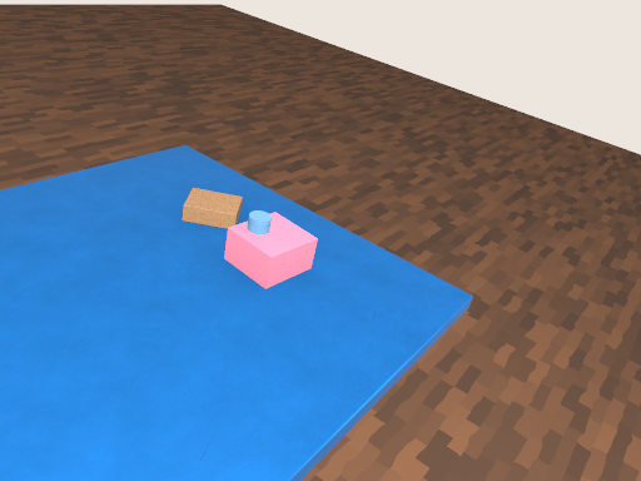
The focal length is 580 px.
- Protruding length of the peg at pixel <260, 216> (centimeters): 2.4
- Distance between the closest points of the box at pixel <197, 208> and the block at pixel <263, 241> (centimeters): 5.9
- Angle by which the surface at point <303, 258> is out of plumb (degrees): 0
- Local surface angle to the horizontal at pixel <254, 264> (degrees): 90
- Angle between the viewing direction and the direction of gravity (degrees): 60
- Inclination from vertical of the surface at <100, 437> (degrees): 90
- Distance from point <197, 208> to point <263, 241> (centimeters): 17.5
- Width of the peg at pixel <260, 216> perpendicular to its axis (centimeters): 3.6
